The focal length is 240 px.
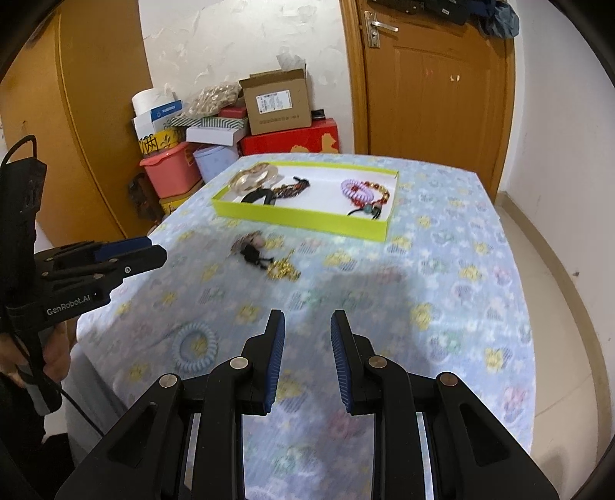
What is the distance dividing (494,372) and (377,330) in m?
0.124

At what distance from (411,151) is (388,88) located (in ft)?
1.077

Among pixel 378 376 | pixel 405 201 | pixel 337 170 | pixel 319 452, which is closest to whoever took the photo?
pixel 378 376

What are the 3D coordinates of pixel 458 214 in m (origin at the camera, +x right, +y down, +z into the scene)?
(0.232, -0.067, 0.302)

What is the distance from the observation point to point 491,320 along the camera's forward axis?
0.585ft

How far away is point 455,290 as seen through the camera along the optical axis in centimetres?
21.3

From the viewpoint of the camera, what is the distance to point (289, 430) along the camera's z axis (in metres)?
0.146

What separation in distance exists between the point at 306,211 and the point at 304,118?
703 millimetres

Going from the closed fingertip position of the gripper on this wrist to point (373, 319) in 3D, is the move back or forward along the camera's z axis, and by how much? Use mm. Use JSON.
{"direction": "forward", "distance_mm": 79}

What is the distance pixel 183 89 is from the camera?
2.640 feet

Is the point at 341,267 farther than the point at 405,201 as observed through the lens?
No

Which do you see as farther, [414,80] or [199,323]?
[414,80]

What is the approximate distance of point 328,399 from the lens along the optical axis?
16.2cm

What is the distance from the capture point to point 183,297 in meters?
0.256

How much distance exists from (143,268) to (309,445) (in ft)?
0.600

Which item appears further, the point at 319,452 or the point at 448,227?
the point at 448,227

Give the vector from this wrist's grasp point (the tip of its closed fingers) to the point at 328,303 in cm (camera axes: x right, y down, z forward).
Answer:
(2.0, 0.8, 9.9)

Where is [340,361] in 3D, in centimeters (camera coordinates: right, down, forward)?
(1.4, 4.2, 9.0)

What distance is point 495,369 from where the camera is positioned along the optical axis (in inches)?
5.66

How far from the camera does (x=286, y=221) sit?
321 mm

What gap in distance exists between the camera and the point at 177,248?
32.8 centimetres

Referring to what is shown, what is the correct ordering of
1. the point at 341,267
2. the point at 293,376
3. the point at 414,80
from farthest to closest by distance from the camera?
the point at 414,80, the point at 341,267, the point at 293,376

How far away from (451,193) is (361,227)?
21.5 centimetres

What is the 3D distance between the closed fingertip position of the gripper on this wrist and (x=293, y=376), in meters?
0.080

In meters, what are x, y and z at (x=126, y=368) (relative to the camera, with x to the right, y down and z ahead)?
(-0.200, 0.123, 0.186)

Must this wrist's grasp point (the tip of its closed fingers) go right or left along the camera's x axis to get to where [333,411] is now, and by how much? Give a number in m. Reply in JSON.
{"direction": "right", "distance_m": 0.020}

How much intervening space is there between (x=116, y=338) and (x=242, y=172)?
32.6 cm
